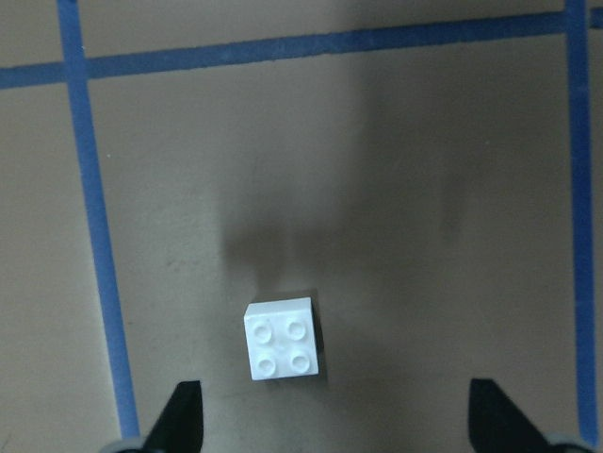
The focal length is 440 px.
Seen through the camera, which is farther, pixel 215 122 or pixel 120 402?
pixel 120 402

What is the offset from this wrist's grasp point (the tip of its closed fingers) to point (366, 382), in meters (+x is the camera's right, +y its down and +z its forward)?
(0.020, 0.024, 0.071)

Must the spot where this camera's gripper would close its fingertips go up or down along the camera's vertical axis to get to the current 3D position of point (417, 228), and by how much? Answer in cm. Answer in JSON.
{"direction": "up", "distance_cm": 5.7}

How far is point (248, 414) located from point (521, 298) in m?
0.16

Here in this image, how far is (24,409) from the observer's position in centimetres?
23.4

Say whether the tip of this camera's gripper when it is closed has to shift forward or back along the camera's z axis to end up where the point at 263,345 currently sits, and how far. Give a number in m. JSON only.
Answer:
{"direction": "forward", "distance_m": 0.051}

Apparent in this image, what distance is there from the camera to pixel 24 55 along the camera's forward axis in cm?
21.0

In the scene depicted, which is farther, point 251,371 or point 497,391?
point 251,371

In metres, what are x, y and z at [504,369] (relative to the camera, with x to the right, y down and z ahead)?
(0.105, 0.074, 0.229)

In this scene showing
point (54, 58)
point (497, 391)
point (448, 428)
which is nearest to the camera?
point (497, 391)

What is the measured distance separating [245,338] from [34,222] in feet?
0.40

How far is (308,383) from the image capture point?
0.763 ft

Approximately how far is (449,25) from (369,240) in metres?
0.11

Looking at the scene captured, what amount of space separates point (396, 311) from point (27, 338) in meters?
0.19

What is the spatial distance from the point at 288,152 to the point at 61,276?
13.4 centimetres

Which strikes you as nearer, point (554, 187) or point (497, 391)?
point (497, 391)

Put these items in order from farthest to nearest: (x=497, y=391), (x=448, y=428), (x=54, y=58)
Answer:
(x=448, y=428) → (x=54, y=58) → (x=497, y=391)

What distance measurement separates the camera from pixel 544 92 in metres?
0.21

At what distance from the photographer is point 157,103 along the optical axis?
0.21 meters

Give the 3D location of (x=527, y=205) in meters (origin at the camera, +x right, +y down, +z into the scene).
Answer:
(0.111, -0.012, 0.217)

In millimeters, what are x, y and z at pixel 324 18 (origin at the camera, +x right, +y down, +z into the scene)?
(10, -100, 208)

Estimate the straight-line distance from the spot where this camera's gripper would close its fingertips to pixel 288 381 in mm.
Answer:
79

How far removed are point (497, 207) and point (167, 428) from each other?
18.0 cm

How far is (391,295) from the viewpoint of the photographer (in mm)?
225

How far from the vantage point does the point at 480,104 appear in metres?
0.21

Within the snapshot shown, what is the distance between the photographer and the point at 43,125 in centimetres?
21.5

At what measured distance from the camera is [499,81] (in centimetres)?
21.0
